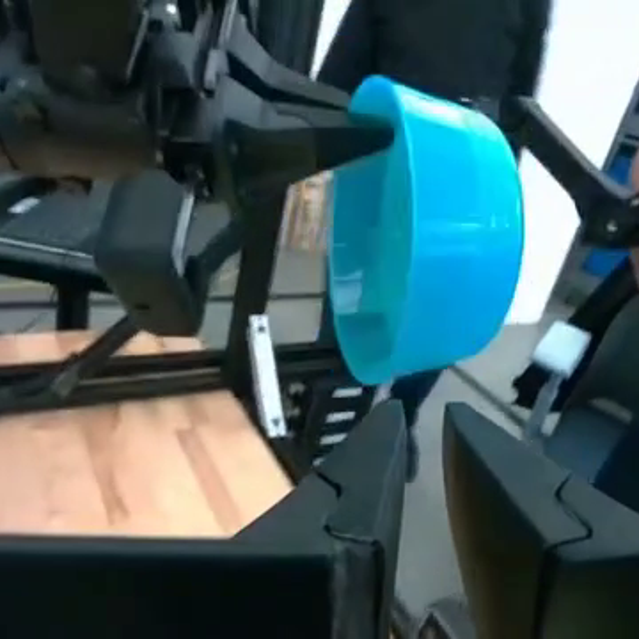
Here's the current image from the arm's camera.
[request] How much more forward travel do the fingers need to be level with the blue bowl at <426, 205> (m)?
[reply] Approximately 0.095 metres.
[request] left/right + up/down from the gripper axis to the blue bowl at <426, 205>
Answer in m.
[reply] Right by 0.009 metres, up by 0.028 metres.
